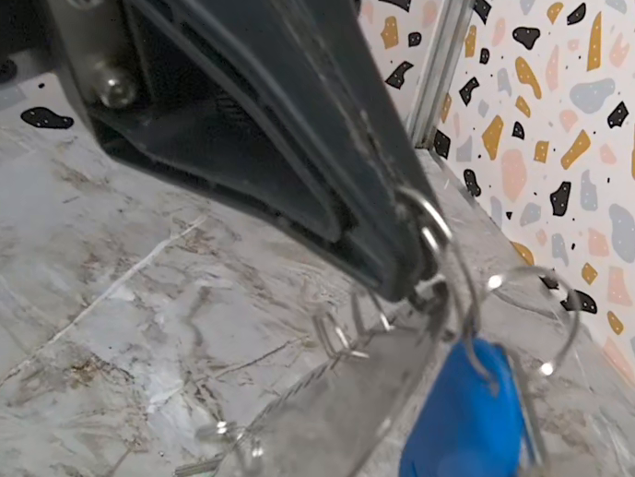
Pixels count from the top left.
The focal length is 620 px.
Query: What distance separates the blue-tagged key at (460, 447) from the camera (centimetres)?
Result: about 9.2 centimetres
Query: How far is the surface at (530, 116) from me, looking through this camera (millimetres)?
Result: about 745 millimetres
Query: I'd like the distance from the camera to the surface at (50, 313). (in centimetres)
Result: about 52.7 centimetres
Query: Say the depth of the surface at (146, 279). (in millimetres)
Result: about 575 millimetres
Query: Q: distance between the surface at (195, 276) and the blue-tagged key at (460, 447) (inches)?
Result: about 20.2 inches
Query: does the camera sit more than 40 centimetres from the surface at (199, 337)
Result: yes
